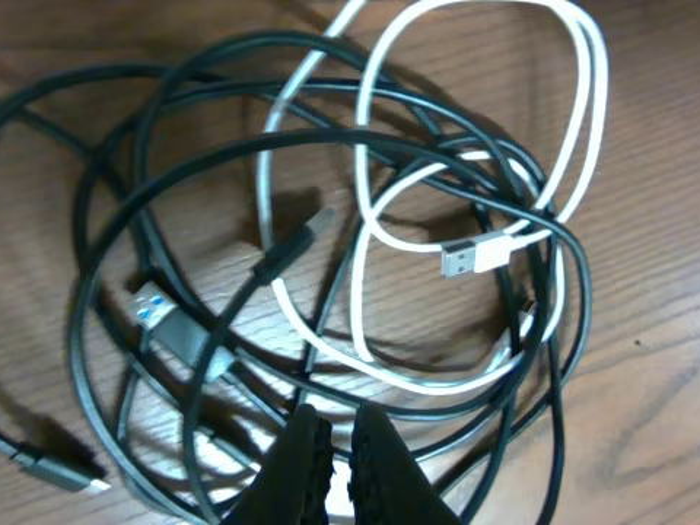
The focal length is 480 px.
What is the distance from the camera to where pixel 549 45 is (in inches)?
7.62

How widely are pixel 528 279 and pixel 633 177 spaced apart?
0.227 feet

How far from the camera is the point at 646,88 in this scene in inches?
8.29

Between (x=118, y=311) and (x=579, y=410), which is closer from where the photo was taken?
(x=118, y=311)

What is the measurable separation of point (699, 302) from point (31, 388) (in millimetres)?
293

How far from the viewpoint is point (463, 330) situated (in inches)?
7.86

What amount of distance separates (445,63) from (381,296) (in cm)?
9.3

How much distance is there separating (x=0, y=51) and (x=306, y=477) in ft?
0.51

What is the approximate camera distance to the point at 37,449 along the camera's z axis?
0.15 metres

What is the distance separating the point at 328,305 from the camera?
177 millimetres

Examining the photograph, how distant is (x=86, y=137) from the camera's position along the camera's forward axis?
14.9 centimetres

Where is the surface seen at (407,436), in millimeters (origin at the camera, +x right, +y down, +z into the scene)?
(24, 73, 199)

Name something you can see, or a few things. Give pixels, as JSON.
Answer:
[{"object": "white cable", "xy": [601, 101]}]

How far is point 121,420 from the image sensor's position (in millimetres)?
161

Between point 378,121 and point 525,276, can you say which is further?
point 525,276

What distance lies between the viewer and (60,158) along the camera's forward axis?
0.483 ft

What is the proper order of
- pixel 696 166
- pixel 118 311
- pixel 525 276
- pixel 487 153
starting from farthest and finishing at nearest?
pixel 696 166
pixel 525 276
pixel 487 153
pixel 118 311

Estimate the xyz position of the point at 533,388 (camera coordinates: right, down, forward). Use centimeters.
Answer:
(8.2, 5.7, 21.4)
